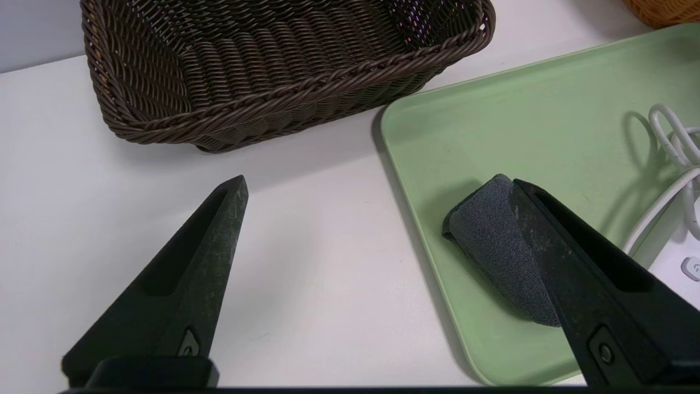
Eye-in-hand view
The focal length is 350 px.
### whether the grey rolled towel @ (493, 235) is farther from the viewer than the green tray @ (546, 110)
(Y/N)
N.

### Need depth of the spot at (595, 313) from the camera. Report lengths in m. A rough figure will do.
0.08

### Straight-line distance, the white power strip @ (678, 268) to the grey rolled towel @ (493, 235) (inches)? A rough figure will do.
6

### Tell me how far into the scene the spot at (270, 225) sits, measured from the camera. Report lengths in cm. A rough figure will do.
32

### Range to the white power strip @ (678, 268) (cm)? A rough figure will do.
26

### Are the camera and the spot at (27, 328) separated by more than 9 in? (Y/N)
Y.

